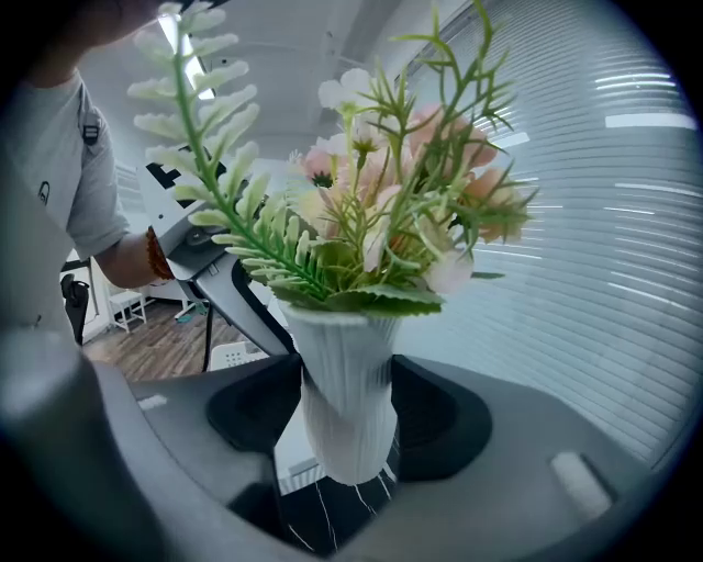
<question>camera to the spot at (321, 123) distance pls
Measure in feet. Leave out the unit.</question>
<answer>7.5</answer>
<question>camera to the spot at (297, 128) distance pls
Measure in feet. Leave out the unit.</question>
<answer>7.3</answer>
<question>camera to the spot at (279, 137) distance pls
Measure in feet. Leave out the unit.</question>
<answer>7.2</answer>
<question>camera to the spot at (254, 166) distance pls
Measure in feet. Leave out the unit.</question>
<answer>7.1</answer>
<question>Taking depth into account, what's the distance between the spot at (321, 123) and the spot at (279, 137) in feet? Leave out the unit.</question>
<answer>2.6</answer>
